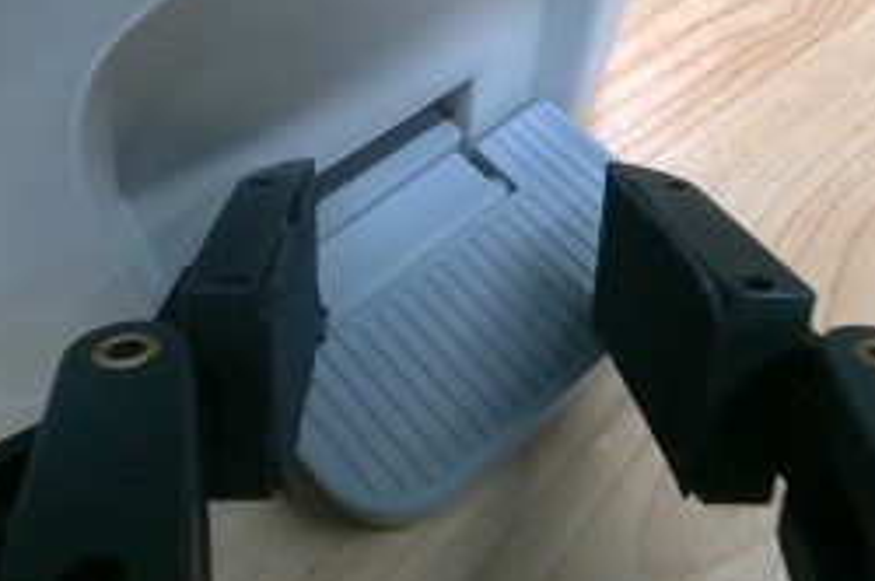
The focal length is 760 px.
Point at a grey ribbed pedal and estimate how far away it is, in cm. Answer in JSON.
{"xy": [453, 355], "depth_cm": 9.8}
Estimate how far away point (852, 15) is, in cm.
16.7
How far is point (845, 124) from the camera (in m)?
0.15
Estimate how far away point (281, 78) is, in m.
0.09
